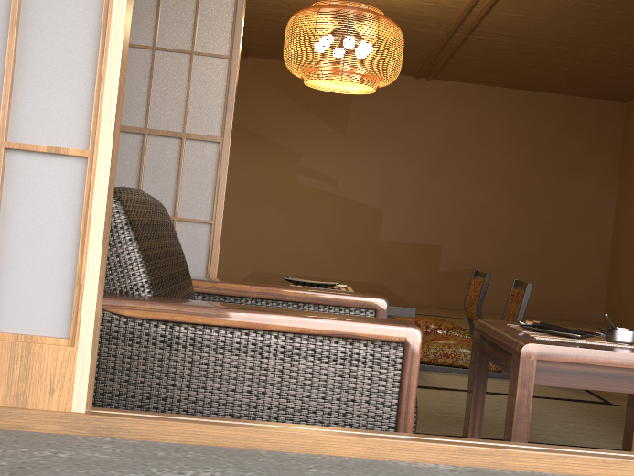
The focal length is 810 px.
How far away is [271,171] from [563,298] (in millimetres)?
3527

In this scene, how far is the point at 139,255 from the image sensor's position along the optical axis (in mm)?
1879

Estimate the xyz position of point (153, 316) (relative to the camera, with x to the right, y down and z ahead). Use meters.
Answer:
(-0.34, 0.17, 1.75)

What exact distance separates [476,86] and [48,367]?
813cm

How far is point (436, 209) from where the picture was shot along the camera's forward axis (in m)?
8.86

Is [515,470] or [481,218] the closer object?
[515,470]

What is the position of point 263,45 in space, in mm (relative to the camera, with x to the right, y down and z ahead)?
(-525, -1923, 8174)

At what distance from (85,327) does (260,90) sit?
7.78 metres

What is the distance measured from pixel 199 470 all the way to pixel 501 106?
8241mm

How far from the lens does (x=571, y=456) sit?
1.25 m

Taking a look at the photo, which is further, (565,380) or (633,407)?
(633,407)

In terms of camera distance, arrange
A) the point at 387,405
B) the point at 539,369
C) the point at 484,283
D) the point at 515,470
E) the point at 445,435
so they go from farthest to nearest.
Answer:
the point at 484,283, the point at 445,435, the point at 539,369, the point at 387,405, the point at 515,470

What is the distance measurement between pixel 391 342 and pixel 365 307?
74 cm

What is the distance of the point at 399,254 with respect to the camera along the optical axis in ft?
29.1

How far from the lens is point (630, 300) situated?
8.19m

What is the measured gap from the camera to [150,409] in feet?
5.73

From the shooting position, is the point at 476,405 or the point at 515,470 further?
the point at 476,405

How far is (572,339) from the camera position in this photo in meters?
2.05

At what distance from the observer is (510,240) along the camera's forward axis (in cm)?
887

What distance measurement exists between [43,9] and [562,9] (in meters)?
4.12

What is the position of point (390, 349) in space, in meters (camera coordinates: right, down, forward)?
(0.16, 0.24, 1.75)

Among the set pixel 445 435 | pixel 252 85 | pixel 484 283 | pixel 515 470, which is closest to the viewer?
pixel 515 470

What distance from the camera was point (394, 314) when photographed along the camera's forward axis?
168 inches
